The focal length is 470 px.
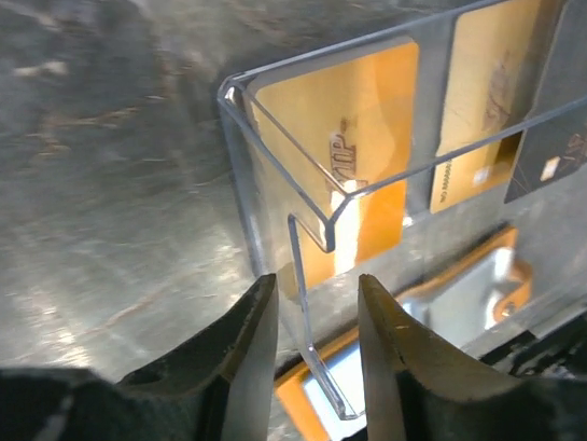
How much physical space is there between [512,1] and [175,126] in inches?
4.96

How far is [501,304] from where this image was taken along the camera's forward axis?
0.287m

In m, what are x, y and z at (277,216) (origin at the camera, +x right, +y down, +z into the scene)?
(-0.005, -0.002, 0.168)

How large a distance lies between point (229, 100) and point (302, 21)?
0.097ft

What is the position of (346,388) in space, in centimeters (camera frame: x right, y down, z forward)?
(2.9, 9.2, 25.3)

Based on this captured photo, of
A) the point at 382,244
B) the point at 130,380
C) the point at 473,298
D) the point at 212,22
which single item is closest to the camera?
the point at 130,380

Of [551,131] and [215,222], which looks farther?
[551,131]

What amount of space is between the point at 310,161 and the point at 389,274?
0.327 ft

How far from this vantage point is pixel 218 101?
0.132 meters

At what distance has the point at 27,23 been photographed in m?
0.101

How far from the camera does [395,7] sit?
0.461 ft

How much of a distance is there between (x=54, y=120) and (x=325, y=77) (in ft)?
0.247

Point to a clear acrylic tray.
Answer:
(246, 170)

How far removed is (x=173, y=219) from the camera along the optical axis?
0.486 ft

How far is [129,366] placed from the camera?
178 millimetres

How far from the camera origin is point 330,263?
0.650 feet

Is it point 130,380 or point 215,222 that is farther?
point 215,222

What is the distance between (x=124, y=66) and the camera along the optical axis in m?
0.115
